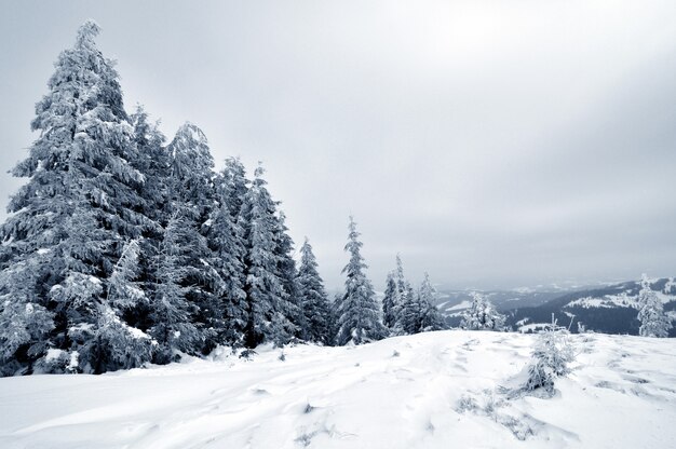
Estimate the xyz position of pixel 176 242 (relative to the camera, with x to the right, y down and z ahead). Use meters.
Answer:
(-7.80, 0.86, 14.27)

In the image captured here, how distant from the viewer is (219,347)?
14797 mm

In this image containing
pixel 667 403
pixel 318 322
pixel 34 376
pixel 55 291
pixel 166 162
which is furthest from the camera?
pixel 318 322

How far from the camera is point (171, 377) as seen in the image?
786 centimetres

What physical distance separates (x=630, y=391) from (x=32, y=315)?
13654 millimetres

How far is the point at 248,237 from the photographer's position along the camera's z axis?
18.5 metres

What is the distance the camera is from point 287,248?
22891mm

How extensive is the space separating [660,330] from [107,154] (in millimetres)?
46811

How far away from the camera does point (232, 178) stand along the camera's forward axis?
1958 centimetres

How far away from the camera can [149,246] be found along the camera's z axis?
12703 millimetres

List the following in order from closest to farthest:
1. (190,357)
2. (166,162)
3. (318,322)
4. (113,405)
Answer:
(113,405)
(190,357)
(166,162)
(318,322)

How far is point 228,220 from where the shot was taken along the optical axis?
16.5 meters

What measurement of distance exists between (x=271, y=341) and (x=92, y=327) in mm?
9271

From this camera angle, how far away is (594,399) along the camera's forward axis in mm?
3762

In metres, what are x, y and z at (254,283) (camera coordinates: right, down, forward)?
(-4.83, 3.40, 17.05)

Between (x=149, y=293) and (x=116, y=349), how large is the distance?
3.33 m

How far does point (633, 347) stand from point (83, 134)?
16.2 m

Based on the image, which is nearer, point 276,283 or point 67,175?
point 67,175

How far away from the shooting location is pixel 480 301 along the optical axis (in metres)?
31.7

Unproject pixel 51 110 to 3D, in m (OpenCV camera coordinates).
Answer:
(-9.86, -3.92, 10.16)

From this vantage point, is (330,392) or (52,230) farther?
(52,230)

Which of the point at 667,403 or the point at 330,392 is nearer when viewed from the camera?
the point at 667,403

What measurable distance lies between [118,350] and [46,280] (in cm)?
336
